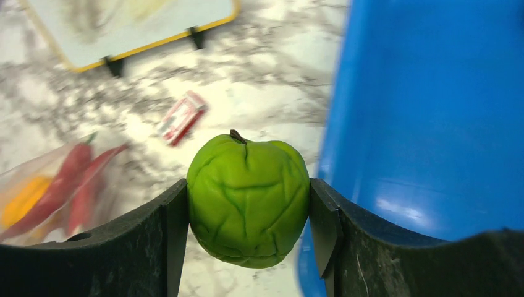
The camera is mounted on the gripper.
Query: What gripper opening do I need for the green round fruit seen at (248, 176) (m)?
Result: Approximately 0.058 metres
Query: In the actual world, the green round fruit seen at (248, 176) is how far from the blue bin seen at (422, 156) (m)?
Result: Approximately 0.259 metres
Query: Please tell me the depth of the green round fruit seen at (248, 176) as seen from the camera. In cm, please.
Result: Approximately 11.6 centimetres
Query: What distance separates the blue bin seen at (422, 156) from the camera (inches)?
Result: Approximately 11.7 inches
